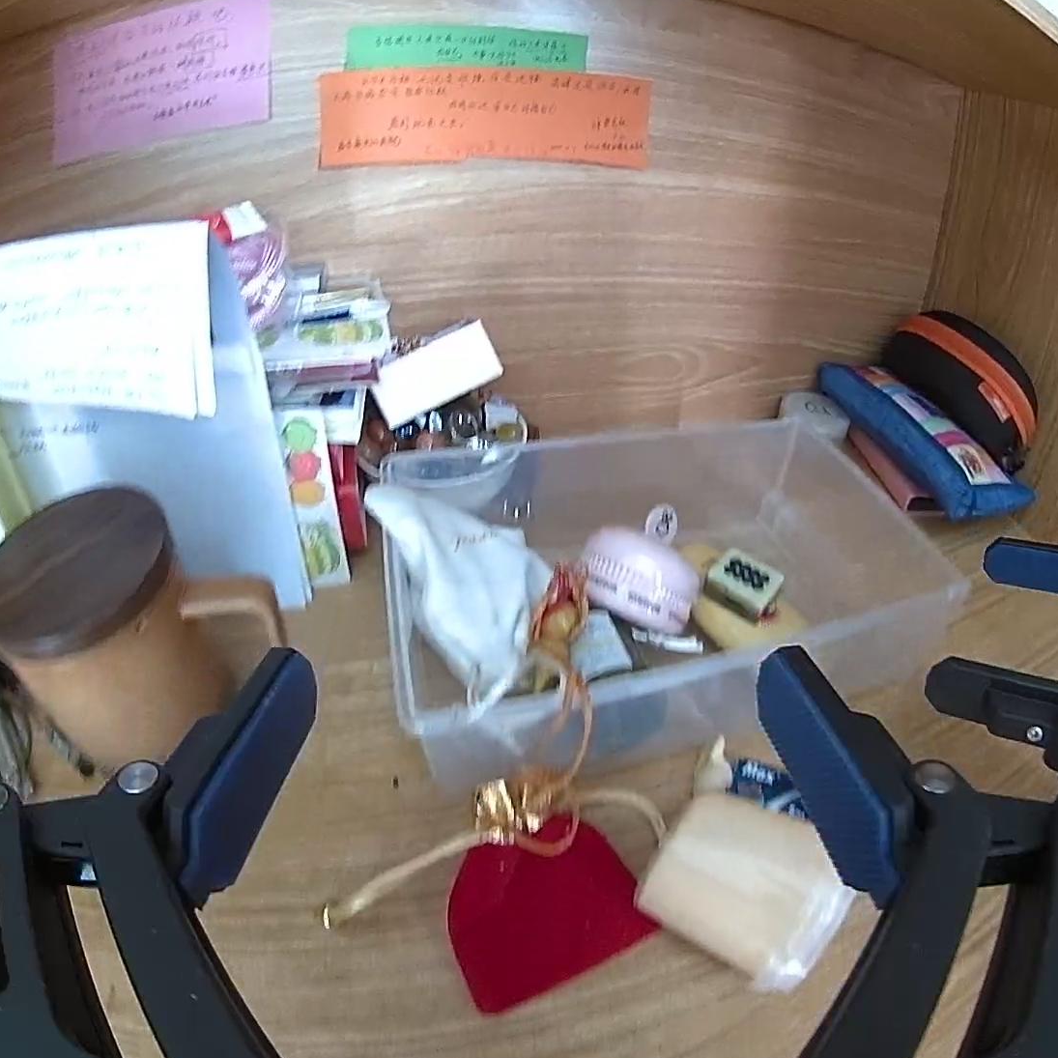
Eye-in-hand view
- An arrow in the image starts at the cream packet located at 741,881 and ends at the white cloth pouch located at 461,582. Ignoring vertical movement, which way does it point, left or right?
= left
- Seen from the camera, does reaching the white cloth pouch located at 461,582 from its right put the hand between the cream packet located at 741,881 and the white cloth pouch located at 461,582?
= yes
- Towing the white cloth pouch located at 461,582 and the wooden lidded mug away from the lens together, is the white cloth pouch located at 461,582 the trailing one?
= no
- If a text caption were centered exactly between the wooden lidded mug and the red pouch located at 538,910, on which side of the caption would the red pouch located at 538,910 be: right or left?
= right
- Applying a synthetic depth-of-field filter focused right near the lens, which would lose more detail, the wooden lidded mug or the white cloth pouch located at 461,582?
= the white cloth pouch
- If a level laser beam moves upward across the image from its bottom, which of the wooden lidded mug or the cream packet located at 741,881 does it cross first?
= the cream packet
